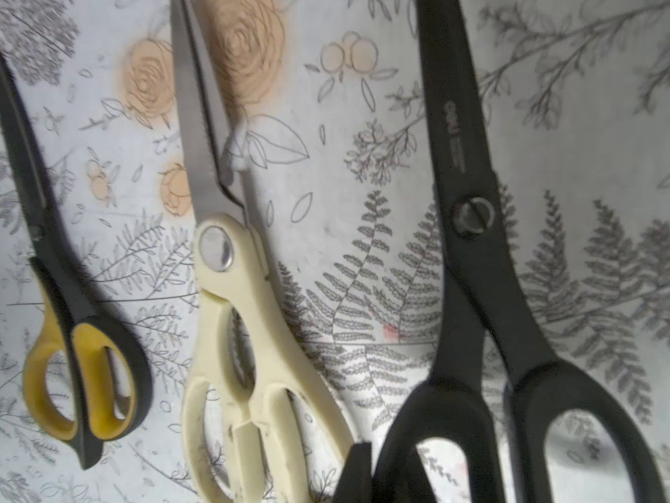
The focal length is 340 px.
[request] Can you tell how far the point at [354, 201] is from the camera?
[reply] About 0.118 metres
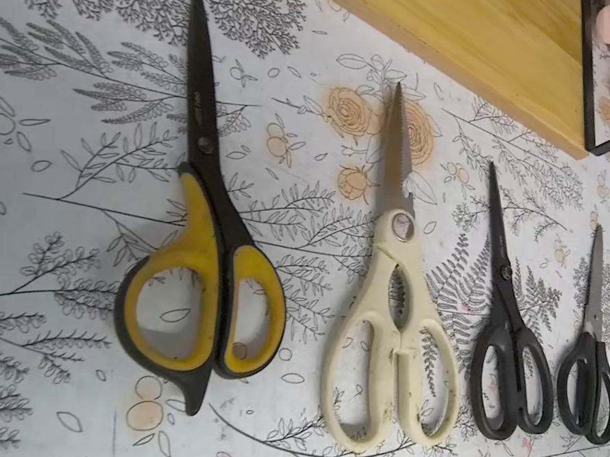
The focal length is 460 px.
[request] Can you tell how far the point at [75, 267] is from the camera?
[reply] About 0.192 metres
